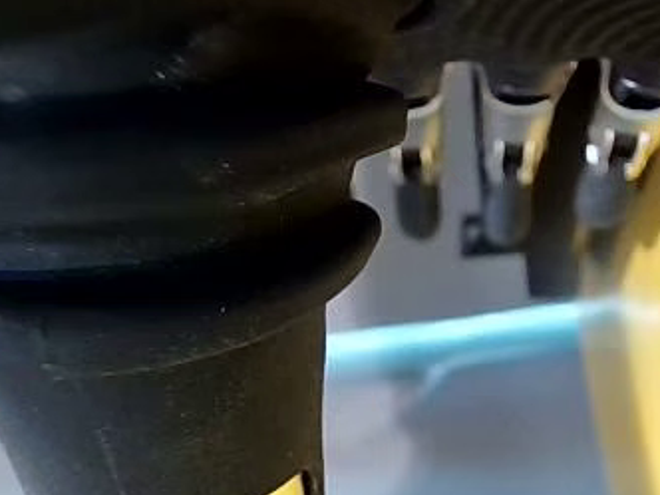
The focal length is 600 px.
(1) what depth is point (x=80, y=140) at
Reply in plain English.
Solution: Point (x=80, y=140) has a depth from the camera of 0.050 metres.
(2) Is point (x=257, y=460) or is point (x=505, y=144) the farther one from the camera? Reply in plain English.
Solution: Between point (x=257, y=460) and point (x=505, y=144), the more distant from the lens is point (x=505, y=144).
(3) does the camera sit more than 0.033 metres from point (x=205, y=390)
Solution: yes
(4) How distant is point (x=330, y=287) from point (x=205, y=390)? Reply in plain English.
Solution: Measured point to point, point (x=205, y=390) and point (x=330, y=287) are 0.017 metres apart.
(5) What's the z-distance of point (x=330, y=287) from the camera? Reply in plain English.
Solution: Along the camera's viewing axis, point (x=330, y=287) is 0.062 metres out.
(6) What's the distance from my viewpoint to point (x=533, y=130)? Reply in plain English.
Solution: The camera is separated from point (x=533, y=130) by 0.133 metres.
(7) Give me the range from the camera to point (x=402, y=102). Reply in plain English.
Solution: Seen from the camera, point (x=402, y=102) lies at a depth of 0.061 metres.
